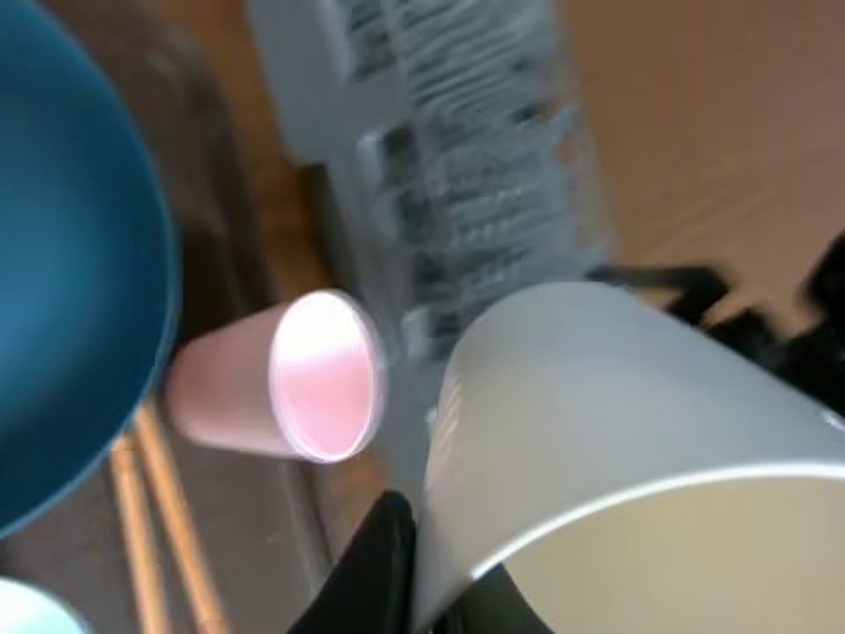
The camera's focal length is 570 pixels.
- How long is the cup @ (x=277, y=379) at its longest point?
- Roughly 106 millimeters
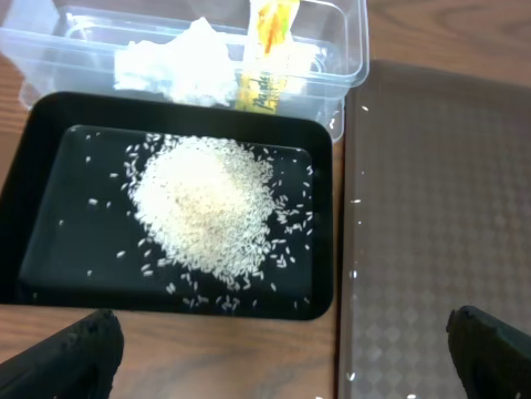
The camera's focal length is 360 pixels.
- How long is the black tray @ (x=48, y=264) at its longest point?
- Roughly 275 millimeters
